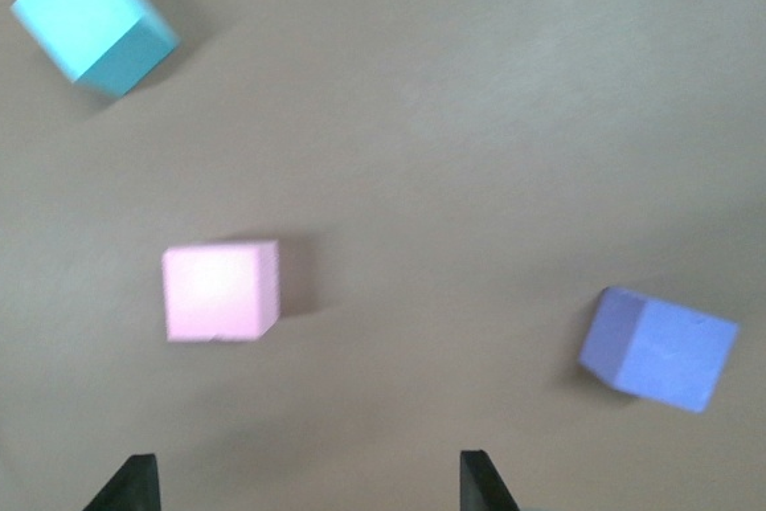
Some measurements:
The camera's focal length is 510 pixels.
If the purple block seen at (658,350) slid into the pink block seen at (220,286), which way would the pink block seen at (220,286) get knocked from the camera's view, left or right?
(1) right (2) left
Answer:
(2)
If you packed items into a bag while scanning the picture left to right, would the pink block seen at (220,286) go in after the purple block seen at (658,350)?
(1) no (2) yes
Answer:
(1)
